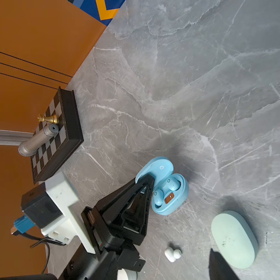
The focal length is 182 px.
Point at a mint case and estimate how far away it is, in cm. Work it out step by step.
Pixel: (233, 238)
Opposite edges: (218, 248), (252, 231)
Size in pixels = sqrt((252 - 218)**2 + (248 - 231)**2) = 38 px
Actual size ~ 4.3 cm
Depth = focal length * actual size / size in pixels = 182 * 4.3 / 38 = 20.6 cm
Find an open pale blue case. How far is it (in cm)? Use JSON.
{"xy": [163, 210], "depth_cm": 23.7}
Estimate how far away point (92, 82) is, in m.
0.462
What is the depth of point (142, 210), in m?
0.258
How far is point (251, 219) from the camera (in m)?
0.220
